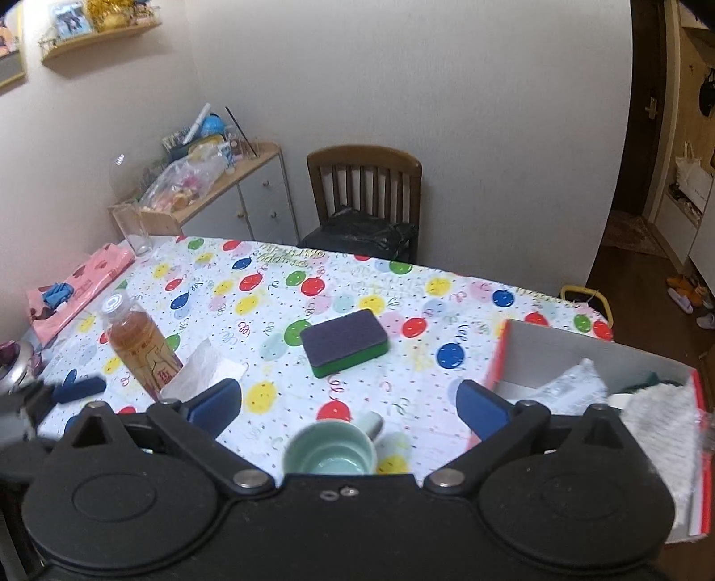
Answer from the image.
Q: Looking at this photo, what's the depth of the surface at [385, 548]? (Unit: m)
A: 0.041 meters
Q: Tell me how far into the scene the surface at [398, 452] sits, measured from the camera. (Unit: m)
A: 0.343 meters
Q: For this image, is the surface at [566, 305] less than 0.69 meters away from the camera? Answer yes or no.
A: yes
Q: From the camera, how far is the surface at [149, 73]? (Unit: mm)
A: 826 millimeters
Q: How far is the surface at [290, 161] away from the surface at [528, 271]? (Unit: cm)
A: 105.2 centimeters
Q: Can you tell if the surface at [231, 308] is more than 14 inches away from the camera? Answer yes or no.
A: yes
